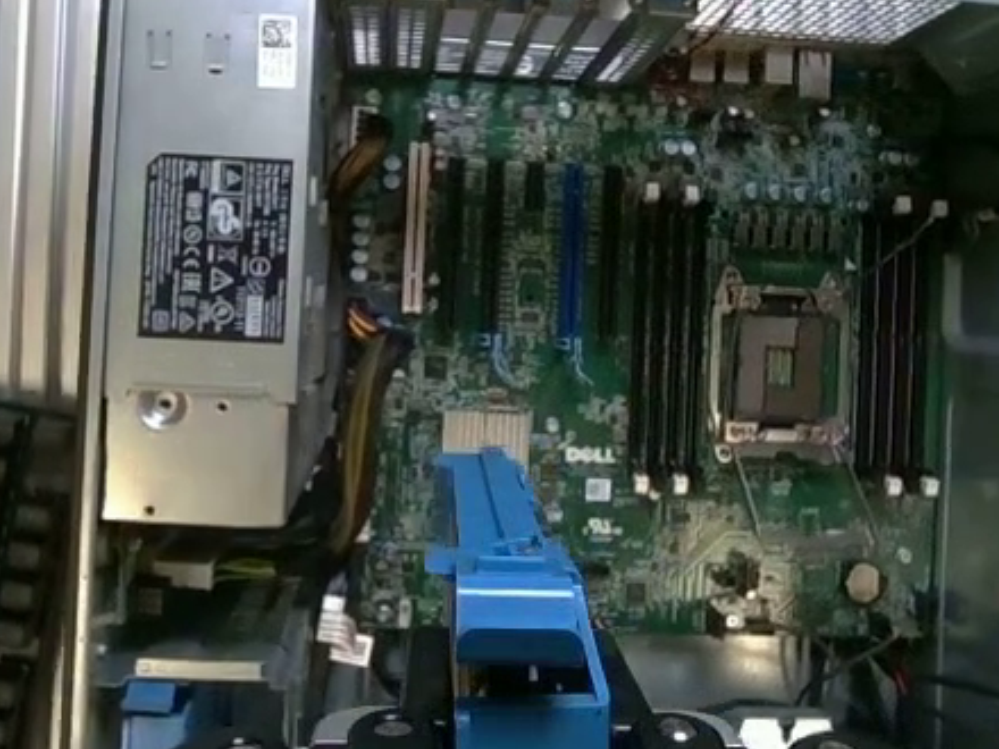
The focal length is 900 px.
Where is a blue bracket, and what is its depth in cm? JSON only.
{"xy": [530, 704], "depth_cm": 10.3}
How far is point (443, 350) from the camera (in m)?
0.461
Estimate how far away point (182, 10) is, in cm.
31.0
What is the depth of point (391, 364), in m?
0.384
